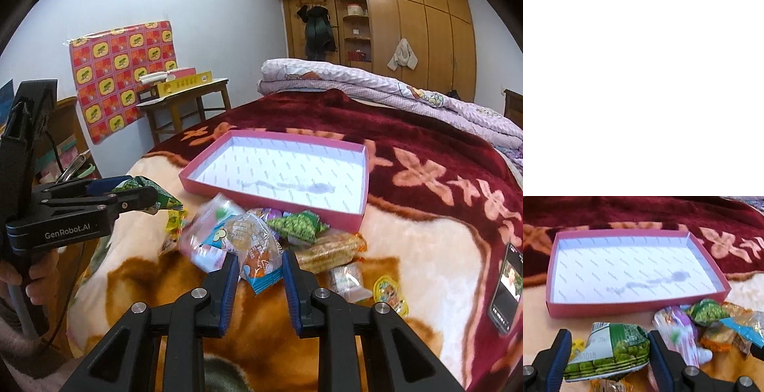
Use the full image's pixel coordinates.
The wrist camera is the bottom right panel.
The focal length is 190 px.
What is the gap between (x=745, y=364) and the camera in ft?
0.772

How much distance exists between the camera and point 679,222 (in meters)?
0.526

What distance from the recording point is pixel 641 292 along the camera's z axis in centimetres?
29.0

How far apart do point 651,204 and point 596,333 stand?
61.9 cm

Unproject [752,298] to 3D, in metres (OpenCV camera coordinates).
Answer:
(0.220, 0.011, 0.332)

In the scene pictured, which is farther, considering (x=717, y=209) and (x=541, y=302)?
(x=717, y=209)

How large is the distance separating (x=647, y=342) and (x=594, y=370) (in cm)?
3.4

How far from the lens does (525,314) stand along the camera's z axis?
0.226 metres

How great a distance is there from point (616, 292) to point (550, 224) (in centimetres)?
27.9

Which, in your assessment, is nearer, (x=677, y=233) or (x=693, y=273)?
(x=693, y=273)

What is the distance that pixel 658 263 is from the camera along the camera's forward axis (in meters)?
0.345

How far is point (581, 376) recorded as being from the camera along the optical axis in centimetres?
9.3

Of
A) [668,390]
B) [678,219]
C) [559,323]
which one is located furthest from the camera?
[678,219]

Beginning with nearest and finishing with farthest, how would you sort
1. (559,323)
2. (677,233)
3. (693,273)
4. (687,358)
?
(687,358) → (559,323) → (693,273) → (677,233)

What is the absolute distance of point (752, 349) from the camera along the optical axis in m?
0.149

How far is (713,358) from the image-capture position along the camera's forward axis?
0.236 m

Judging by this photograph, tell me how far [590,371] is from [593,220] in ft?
1.392

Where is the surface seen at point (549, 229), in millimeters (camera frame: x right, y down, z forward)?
(-190, -135, 340)

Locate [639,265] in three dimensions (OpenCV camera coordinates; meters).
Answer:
(-0.007, -0.051, 0.333)

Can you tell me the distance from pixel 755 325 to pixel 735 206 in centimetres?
71.4

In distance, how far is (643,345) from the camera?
106 mm

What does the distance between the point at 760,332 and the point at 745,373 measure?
130mm

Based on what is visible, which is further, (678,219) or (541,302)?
(678,219)
